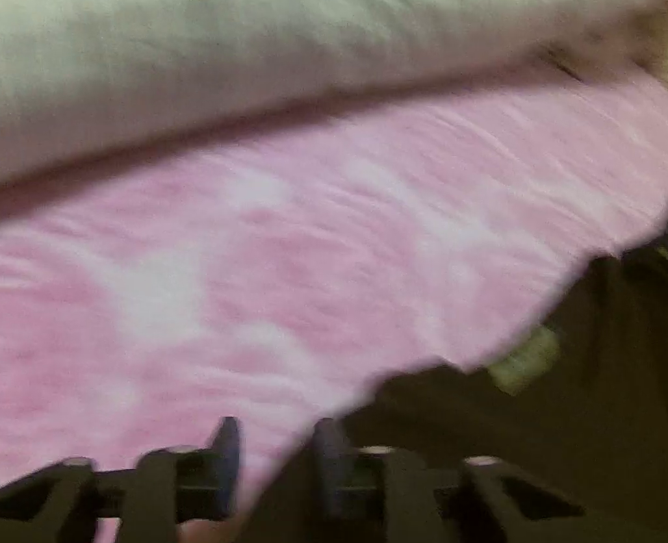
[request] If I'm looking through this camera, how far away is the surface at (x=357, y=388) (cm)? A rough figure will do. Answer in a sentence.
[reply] Along the camera's viewing axis, the surface at (x=357, y=388) is 23 cm out.
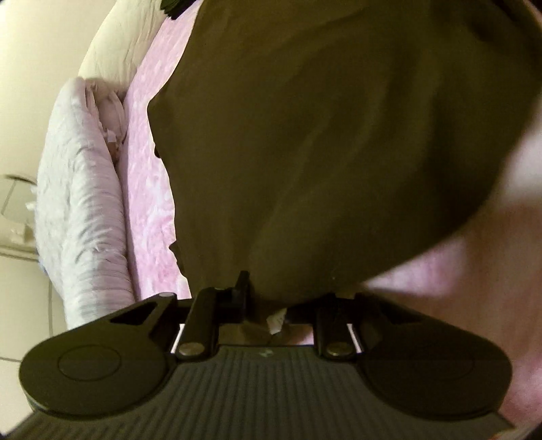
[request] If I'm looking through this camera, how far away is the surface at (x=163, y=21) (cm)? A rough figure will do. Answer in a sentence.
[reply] Along the camera's viewing axis, the surface at (x=163, y=21) is 70 cm out.
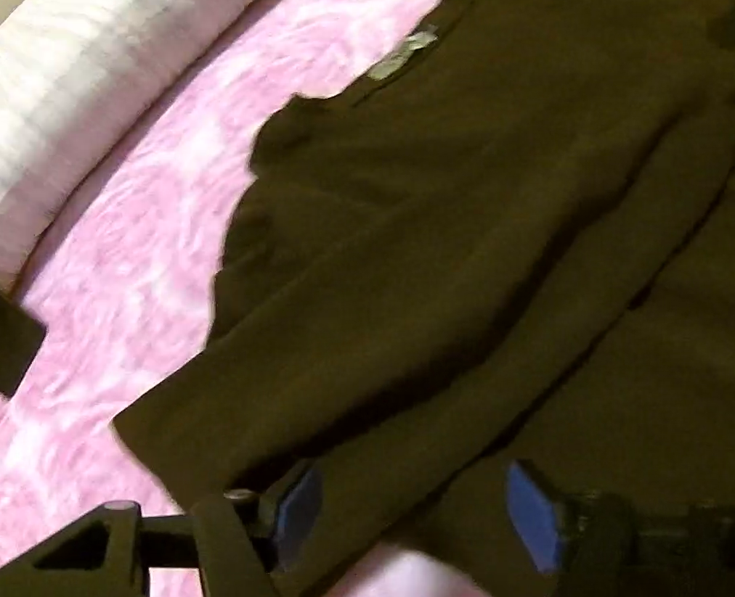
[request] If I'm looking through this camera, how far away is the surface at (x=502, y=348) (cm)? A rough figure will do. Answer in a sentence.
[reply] Along the camera's viewing axis, the surface at (x=502, y=348) is 22 cm out.
